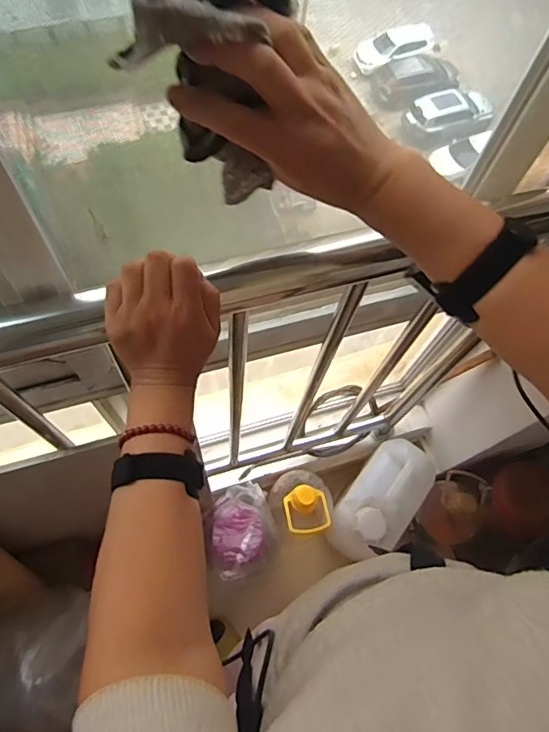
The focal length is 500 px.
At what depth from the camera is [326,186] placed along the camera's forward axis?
1.106 ft

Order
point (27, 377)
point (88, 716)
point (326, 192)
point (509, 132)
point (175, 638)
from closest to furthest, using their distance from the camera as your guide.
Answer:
1. point (88, 716)
2. point (175, 638)
3. point (326, 192)
4. point (509, 132)
5. point (27, 377)

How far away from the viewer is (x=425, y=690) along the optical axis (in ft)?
0.911

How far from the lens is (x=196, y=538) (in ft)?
1.208

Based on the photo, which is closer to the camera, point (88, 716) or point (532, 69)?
point (88, 716)

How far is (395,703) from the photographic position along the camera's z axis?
0.889 feet

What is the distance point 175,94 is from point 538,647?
13.61 inches

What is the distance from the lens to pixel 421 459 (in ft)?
3.864

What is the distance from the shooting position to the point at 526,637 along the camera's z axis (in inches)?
10.04

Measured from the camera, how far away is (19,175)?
13.59 inches

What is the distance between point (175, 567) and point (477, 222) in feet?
0.991

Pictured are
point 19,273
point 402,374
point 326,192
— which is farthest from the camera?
point 402,374

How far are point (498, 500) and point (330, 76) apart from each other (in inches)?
44.54

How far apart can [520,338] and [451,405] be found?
37.38 inches

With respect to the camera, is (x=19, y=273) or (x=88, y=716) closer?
(x=88, y=716)

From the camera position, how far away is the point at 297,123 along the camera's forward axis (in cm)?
29.5

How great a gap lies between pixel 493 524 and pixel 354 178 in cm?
111.1

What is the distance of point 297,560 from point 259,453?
0.369 m

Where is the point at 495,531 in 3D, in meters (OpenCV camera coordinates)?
(0.515, 0.384, 1.212)

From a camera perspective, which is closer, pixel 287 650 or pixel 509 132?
pixel 287 650

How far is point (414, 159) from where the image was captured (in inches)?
13.28

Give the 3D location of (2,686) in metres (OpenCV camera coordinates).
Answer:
(-0.466, 0.547, 0.880)

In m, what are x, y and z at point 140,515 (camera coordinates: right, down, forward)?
(-0.092, 0.102, 0.350)
